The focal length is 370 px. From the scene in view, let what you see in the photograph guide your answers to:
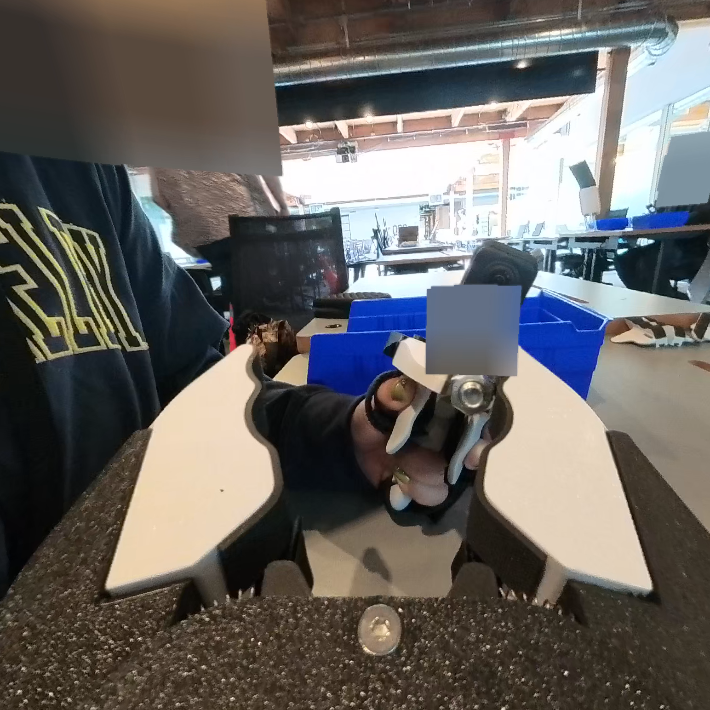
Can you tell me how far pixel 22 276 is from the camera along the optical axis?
20.5 centimetres

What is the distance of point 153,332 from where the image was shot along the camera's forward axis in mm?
322

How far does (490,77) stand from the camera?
4460 mm

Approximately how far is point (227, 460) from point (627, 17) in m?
5.781

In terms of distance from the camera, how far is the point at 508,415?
8.9 cm

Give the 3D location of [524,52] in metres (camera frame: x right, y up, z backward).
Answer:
(1.800, 3.146, -3.947)

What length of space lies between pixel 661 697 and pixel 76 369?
0.265m

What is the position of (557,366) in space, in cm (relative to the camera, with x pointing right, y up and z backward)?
(19.5, -1.3, -34.2)

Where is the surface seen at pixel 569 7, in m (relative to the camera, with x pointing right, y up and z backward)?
(2.225, 3.544, -3.858)

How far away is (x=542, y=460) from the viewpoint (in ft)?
0.243

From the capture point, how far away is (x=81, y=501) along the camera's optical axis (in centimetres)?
7.2

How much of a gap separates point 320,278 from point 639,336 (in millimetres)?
1200

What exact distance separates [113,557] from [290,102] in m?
5.745

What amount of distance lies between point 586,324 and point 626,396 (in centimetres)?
10.4

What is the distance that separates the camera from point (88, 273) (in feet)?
0.819

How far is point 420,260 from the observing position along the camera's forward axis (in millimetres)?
2849

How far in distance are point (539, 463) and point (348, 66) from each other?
5.134 metres

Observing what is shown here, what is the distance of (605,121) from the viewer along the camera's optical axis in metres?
4.332
